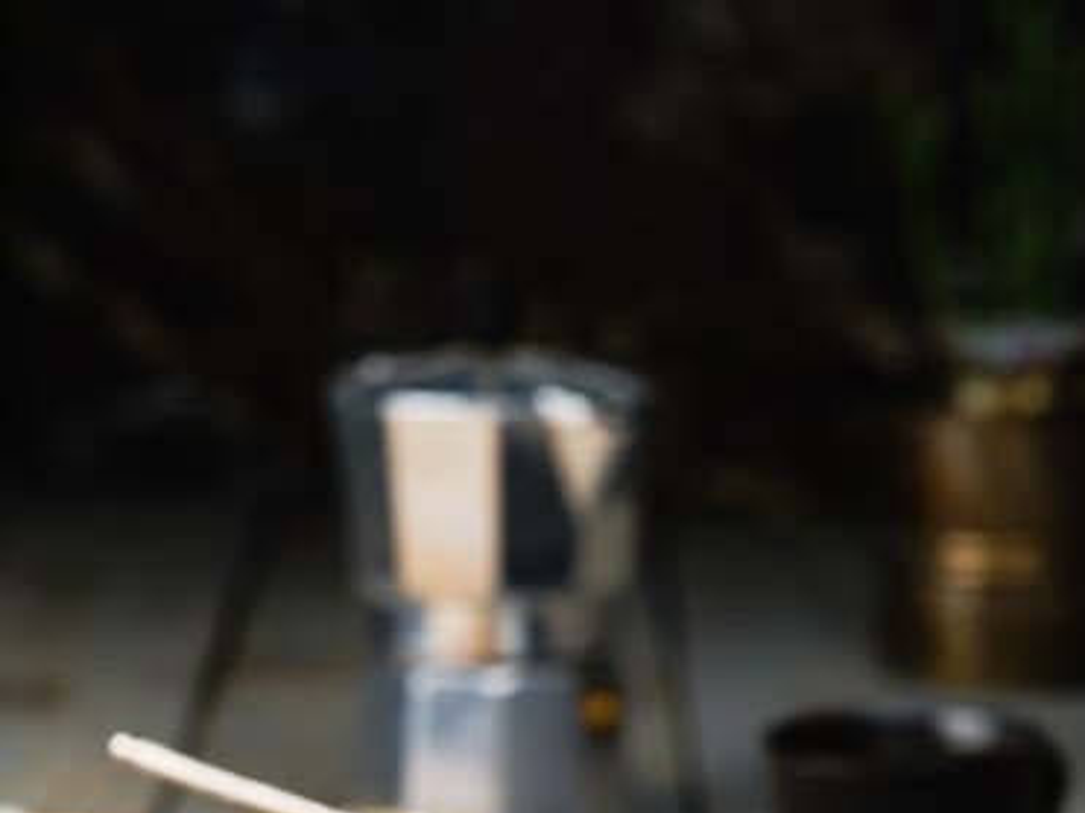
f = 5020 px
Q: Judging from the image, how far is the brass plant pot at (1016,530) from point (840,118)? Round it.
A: Approximately 0.5 meters.
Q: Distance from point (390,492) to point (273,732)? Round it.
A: Approximately 0.2 meters.
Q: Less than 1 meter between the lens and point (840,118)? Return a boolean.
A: False
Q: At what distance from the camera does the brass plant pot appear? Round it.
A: Approximately 1.6 meters.
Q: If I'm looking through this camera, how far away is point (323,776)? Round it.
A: Approximately 1.5 meters.
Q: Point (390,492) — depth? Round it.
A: Approximately 1.4 meters.
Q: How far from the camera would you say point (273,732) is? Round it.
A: Approximately 1.5 meters.
